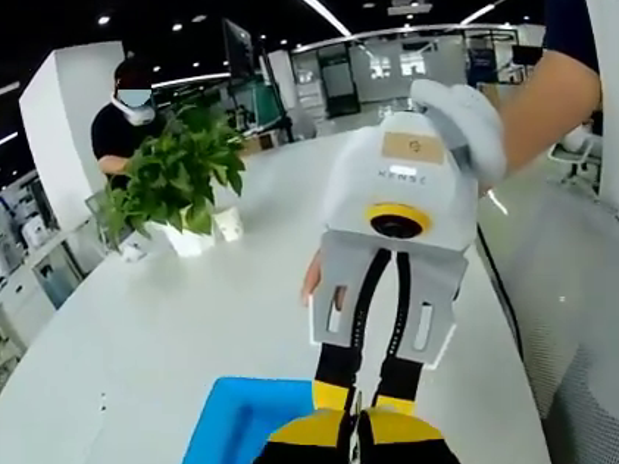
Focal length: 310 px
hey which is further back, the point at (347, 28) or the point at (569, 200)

Between the point at (347, 28) and the point at (569, 200), the one lying at greater depth is the point at (347, 28).

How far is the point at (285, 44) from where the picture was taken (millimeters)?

The distance between the lens and the point at (285, 44) is 5461 millimeters.

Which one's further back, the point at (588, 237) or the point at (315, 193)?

Comparing how far the point at (588, 237) and the point at (315, 193) are from the camera, the farther is the point at (315, 193).

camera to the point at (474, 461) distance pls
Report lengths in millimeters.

The depth at the point at (474, 461) is 186 millimeters.

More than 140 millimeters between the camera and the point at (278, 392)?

Yes

